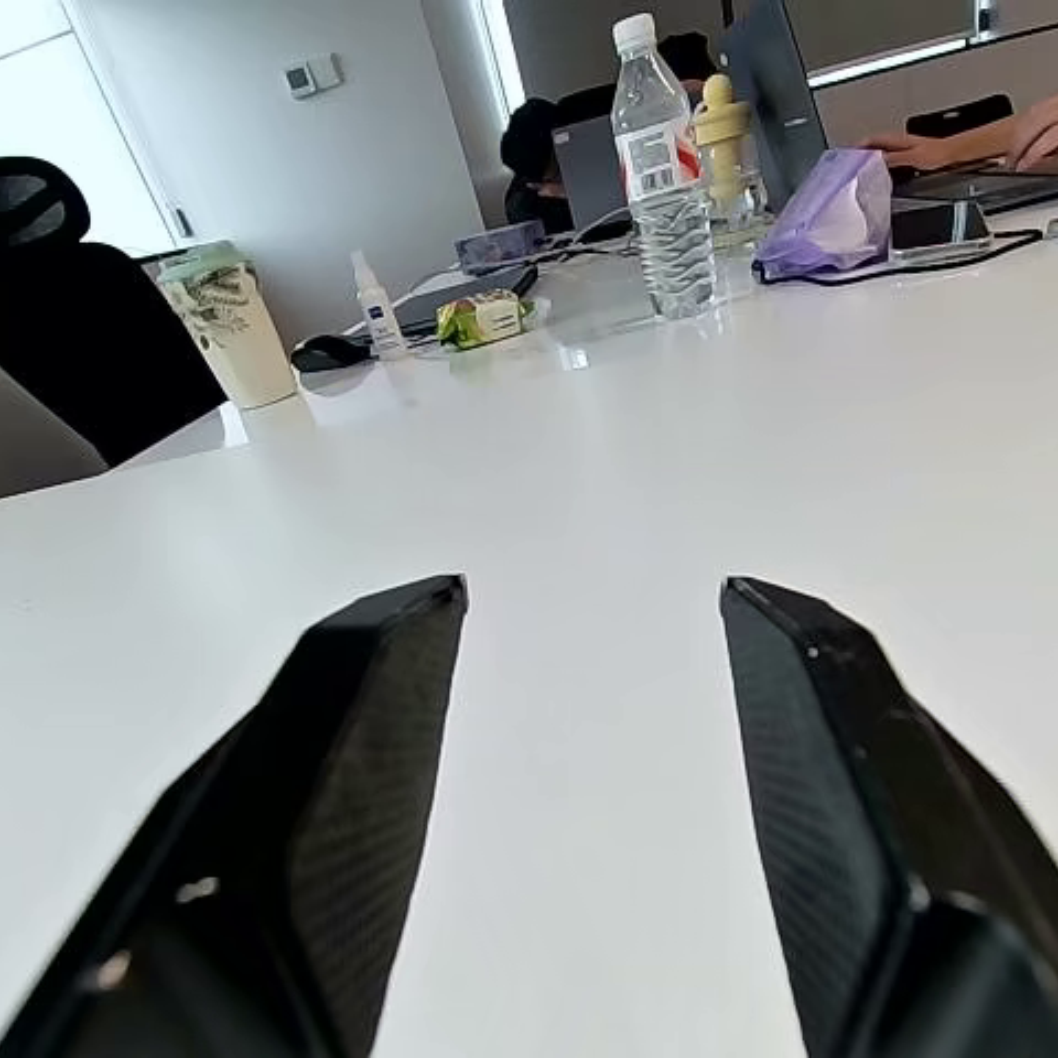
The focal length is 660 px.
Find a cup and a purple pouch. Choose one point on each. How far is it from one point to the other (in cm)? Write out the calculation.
Cup: at (232, 329), depth ≈ 64.1 cm
Purple pouch: at (827, 217), depth ≈ 58.7 cm
Gap across the image ≈ 55.9 cm
Depth gap = 64.1 − 58.7 = 5.4 cm
Straight-line distance = √(gap across the image² + depth gap²) = √(55.9² + 5.4²) = 56.2 cm
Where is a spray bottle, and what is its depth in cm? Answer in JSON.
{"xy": [371, 298], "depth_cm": 73.5}
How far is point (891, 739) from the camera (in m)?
0.06
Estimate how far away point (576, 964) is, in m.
0.13
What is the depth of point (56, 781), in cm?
23.2
